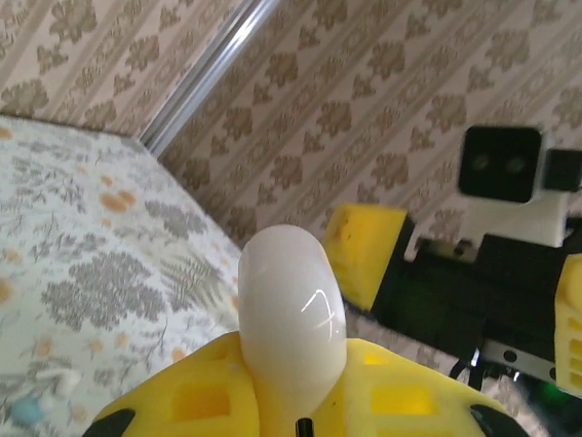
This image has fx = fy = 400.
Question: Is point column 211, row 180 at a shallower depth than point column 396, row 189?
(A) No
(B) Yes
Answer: A

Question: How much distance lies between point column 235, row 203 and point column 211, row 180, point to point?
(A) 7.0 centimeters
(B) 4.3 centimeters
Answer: A

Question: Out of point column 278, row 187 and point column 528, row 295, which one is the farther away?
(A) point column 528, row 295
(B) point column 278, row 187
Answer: B

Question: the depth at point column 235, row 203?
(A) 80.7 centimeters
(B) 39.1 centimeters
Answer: A

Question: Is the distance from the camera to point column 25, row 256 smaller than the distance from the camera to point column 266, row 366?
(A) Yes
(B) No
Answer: B

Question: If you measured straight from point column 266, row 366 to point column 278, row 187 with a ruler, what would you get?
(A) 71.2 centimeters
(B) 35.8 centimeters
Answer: A

